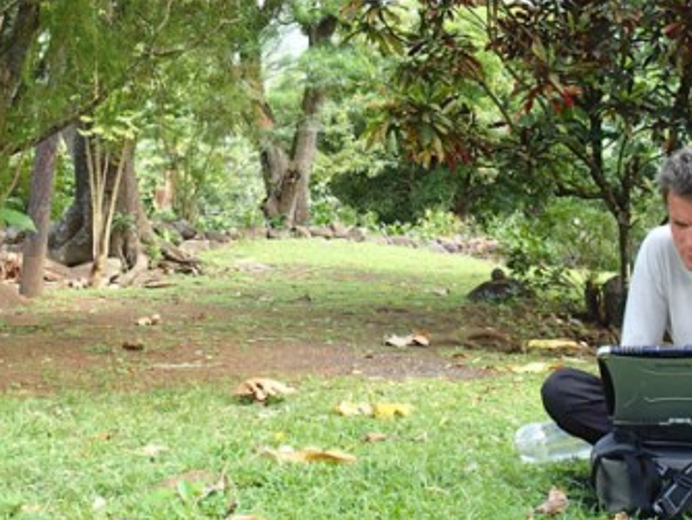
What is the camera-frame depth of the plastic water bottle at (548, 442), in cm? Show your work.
Opposite edges: (515, 451), (590, 444)
Real size parallel to the image plane ≈ 26.6 cm
Apparent size = sqrt((590 - 515)^2 + (451 - 444)^2) = 75 px
Focal length ≈ 1060 px
Depth = focal length * real size / apparent size = 1060 * 26.6 / 75 = 375.9 cm
